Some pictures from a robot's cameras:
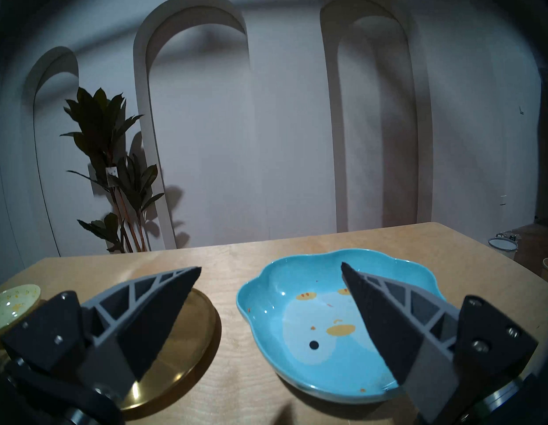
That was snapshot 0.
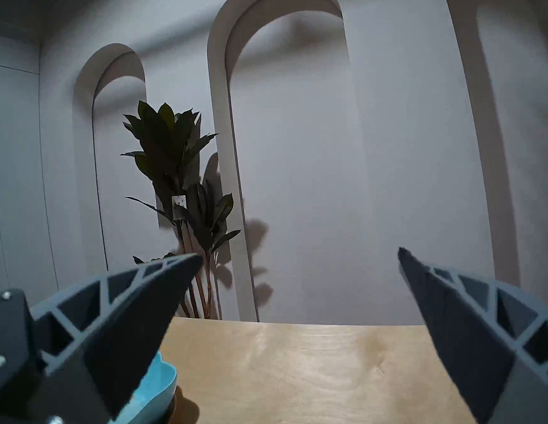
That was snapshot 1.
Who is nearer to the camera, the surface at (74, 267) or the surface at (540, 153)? The surface at (540, 153)
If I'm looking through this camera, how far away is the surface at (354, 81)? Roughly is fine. Approximately 1.4 m
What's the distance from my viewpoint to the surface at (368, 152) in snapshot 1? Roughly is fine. Approximately 1.4 m
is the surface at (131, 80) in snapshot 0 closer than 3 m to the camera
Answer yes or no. Yes
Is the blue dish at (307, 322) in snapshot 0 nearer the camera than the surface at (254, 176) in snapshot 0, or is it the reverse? The blue dish at (307, 322) in snapshot 0
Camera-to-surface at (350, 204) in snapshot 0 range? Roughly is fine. Approximately 1.7 m
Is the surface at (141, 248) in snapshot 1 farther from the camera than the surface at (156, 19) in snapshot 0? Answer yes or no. Yes
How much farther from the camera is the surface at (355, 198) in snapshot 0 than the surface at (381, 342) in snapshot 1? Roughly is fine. 1.3 m
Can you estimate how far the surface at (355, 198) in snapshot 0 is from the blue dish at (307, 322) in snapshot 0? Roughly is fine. Approximately 1.6 m
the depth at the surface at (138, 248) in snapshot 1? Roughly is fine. Approximately 2.3 m
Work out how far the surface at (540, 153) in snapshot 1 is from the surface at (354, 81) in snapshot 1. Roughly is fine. Approximately 1.0 m
